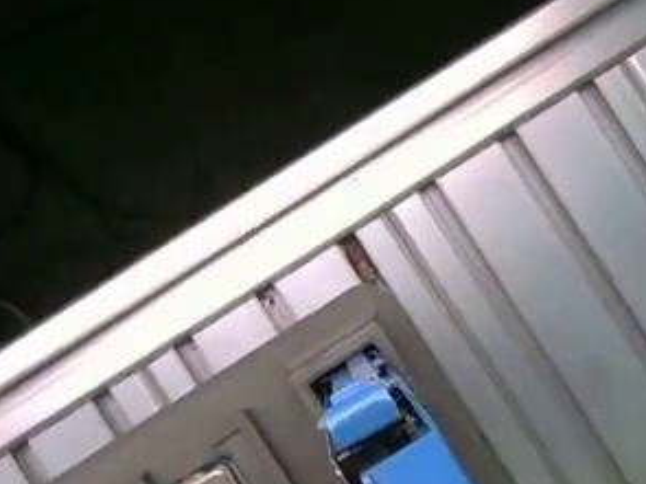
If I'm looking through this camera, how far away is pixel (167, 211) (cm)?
118.1
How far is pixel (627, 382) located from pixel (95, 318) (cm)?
21.9
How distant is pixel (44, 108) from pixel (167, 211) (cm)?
21.9
